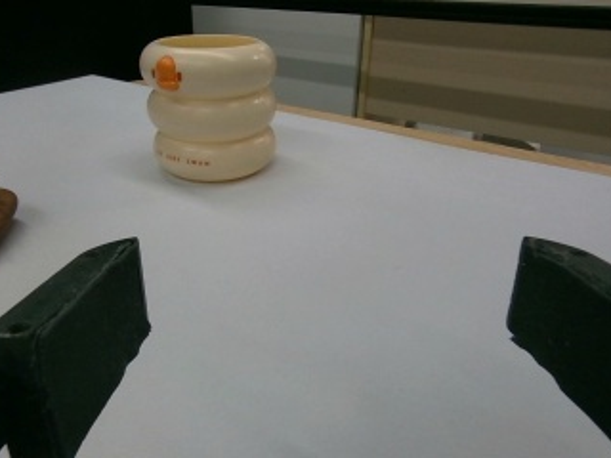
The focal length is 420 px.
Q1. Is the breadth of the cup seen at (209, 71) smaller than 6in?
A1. Yes

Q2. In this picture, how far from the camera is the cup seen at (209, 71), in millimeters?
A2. 281

